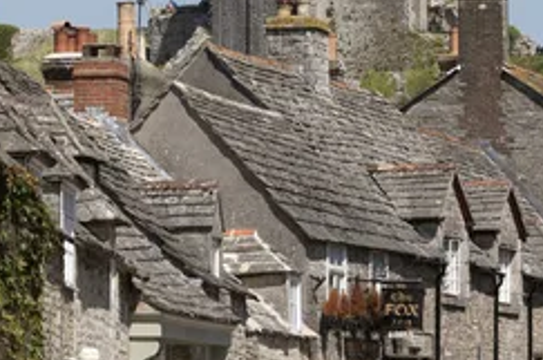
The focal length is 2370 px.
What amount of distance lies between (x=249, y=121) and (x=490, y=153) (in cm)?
1496

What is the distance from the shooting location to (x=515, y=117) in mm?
52669

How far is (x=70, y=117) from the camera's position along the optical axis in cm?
3293

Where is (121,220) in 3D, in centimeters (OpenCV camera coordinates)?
(-173, 47, 2762)

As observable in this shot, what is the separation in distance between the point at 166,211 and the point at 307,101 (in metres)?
10.2

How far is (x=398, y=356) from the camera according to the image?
38.2 m

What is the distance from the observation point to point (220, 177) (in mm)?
36828

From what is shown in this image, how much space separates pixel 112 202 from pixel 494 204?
14.7 meters

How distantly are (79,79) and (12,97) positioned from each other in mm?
6812

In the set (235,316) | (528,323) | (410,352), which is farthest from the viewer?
(528,323)

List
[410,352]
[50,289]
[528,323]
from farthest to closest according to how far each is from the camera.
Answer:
[528,323]
[410,352]
[50,289]

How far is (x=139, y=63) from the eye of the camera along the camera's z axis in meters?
41.5

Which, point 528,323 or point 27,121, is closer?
point 27,121

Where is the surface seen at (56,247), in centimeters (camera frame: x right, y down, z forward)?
(-201, 63, 2246)

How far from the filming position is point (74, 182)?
25.5 metres

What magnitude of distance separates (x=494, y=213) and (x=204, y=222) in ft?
39.3

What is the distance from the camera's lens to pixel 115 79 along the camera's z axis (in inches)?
1468

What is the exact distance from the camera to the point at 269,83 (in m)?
41.4

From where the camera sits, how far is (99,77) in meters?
37.1

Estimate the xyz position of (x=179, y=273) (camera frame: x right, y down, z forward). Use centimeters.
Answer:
(-117, 120, 3044)

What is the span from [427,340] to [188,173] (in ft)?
16.2

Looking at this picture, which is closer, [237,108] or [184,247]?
[184,247]
